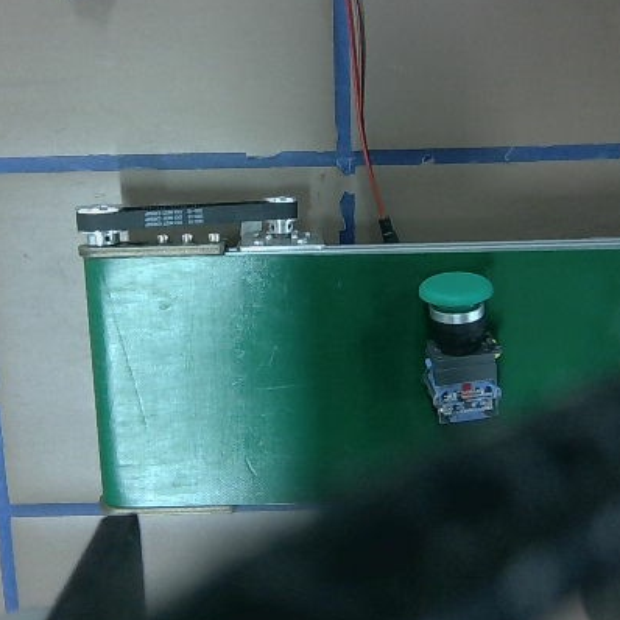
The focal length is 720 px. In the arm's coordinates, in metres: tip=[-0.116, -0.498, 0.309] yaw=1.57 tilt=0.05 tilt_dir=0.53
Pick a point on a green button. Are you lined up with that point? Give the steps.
Green button: at (447, 292)
Going straight down, the gripper lands at: (313, 302)
Error right in the image ~ 0.074 m
Error up in the image ~ 0.006 m
Image right, in the arm's axes = (cos(yaw), sin(yaw)) = (cos(1.57), sin(1.57)) = (0.001, 1.000)
Image up, in the arm's axes = (-sin(yaw), cos(yaw)) = (-1.000, 0.001)
Move = error right * image right + error up * image up = 0.074 * (0.001, 1.000) + 0.006 * (-1.000, 0.001) = (-0.006, 0.074) m
New position = tip + move = (-0.116, -0.498) + (-0.006, 0.074) = (-0.122, -0.424) m
Length of the move = sqrt((-0.006)**2 + 0.074**2) = 0.074 m
Lined up (within 0.02 m)? 0.074 >= 0.02, so no
